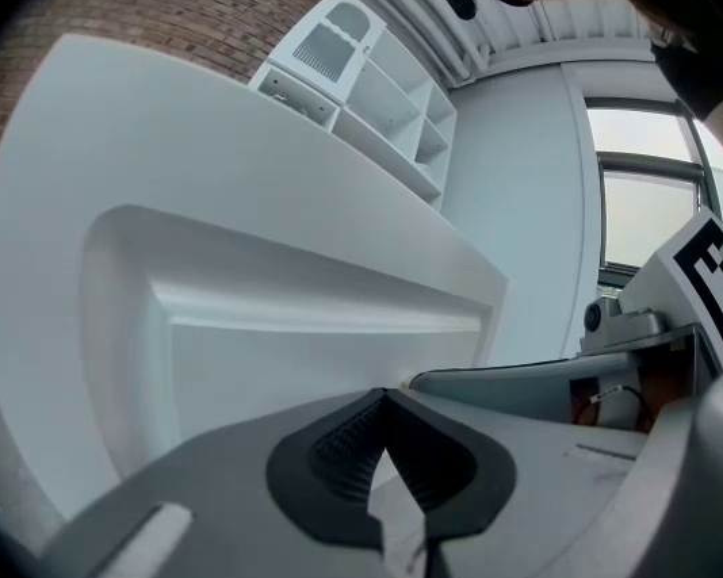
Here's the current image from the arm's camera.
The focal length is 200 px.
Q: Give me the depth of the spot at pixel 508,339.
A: around 93.3 cm
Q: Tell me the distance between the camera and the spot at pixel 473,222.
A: around 117.8 cm
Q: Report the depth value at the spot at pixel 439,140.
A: around 97.8 cm
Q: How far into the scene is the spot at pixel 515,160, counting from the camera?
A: around 99.2 cm
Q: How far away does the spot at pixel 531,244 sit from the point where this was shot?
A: around 90.2 cm
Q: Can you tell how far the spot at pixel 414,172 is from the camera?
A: around 90.8 cm
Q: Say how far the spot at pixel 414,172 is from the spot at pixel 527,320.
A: around 97.3 cm
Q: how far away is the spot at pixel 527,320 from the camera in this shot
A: around 87.3 cm
